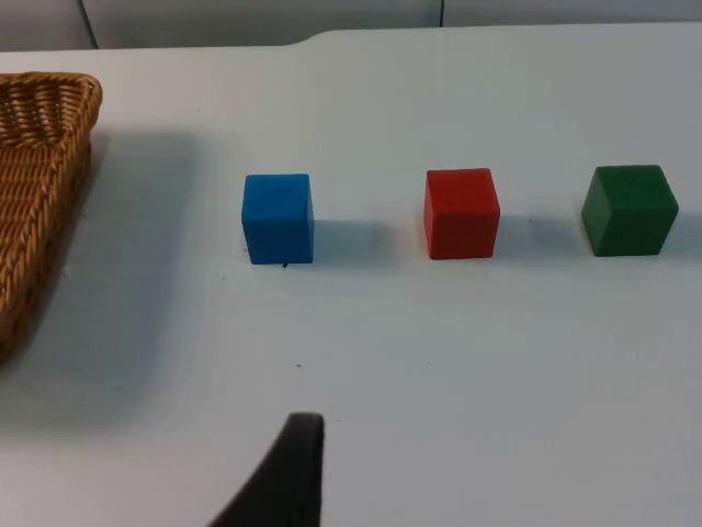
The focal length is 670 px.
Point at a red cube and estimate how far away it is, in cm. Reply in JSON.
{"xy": [461, 212], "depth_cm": 49.2}
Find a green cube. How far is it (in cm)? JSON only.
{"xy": [627, 210], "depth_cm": 48.9}
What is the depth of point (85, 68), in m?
0.72
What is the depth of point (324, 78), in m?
0.69
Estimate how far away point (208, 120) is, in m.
0.66
